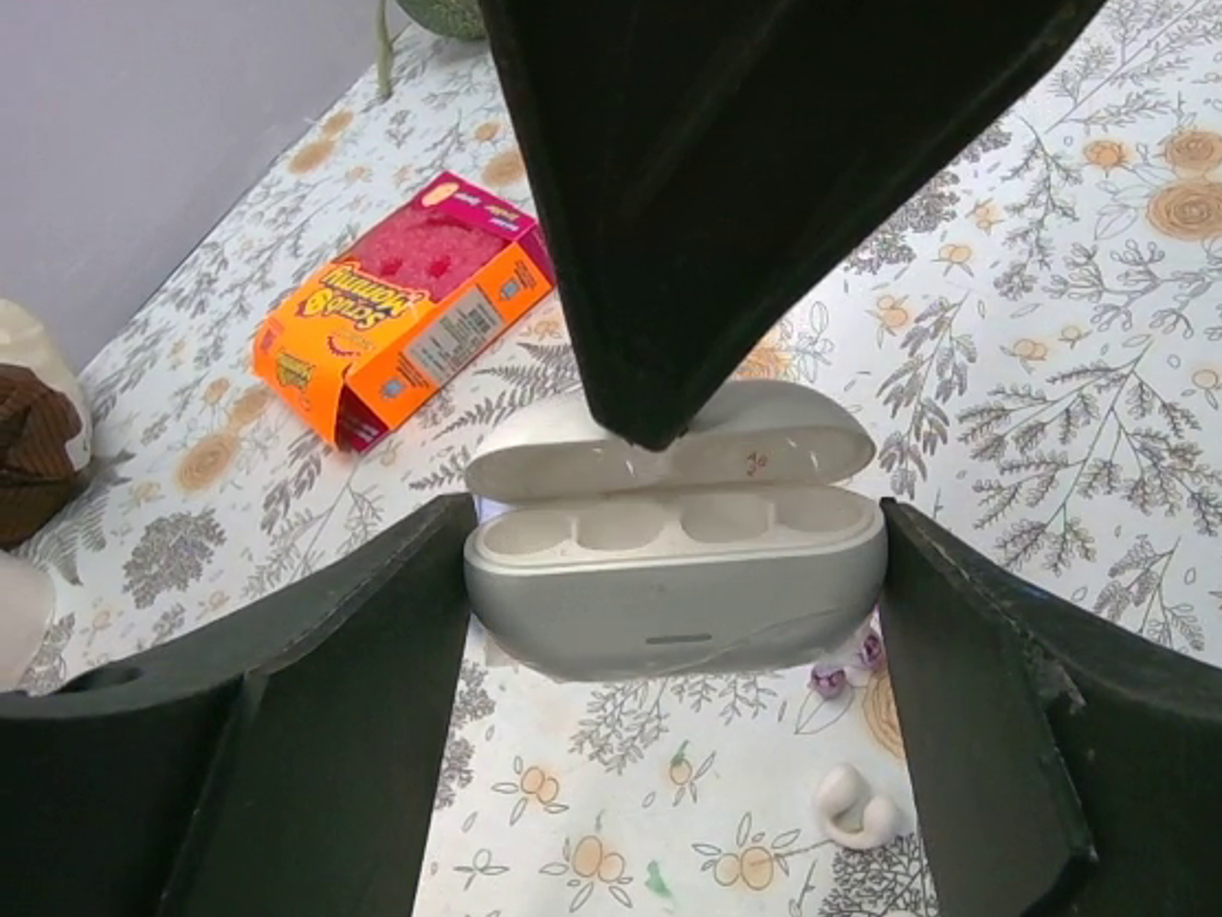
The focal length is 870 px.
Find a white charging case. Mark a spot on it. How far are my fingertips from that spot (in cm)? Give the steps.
Where the fingertips would meet: pixel (678, 519), depth ≈ 14.9 cm
White charging case: pixel (706, 555), depth ≈ 12.6 cm
Ahead = object depth − fingertip depth = 12.6 − 14.9 = -2.3 cm
Right of the fingertips ≈ 0.4 cm
Down from the fingertips ≈ 0.3 cm
Straight-line distance = √(ahead² + right² + down²) = √((-2.3)² + 0.4² + 0.3²) = 2.4 cm
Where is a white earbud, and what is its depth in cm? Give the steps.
Pixel: (858, 819)
Edge pixels: (832, 838), (873, 792)
Apparent size = √((873 − 832)² + (838 − 792)²) = 62 px
Real size ≈ 2.0 cm
Distance from the camera = focal length × real size ÷ apparent size = 870 × 2.0 ÷ 62 = 28.1 cm
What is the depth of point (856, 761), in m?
0.295
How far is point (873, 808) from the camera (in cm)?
27.7
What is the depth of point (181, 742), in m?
0.062
